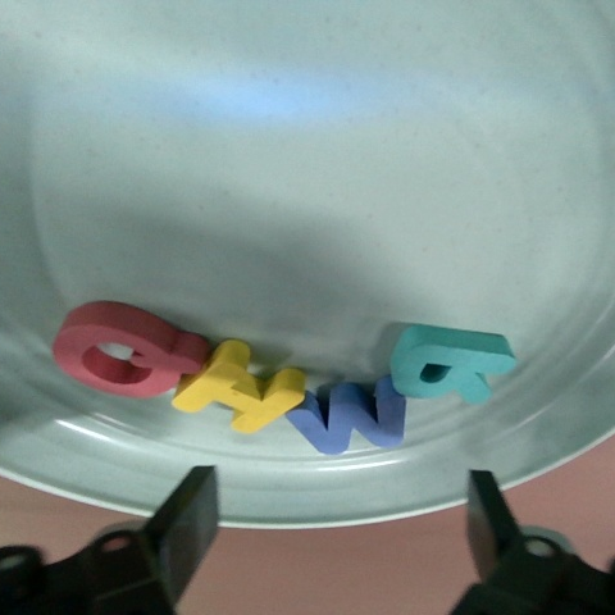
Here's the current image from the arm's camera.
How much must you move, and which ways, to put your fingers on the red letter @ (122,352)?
6.1 cm left / 5.3 cm up / 2.0 cm back.
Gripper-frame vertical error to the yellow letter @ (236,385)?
4.3 cm up.
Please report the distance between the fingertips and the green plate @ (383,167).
11.1 cm.
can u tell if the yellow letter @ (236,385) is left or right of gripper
Left.
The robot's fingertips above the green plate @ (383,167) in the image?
No.
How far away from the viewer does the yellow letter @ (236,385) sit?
14.5 cm.
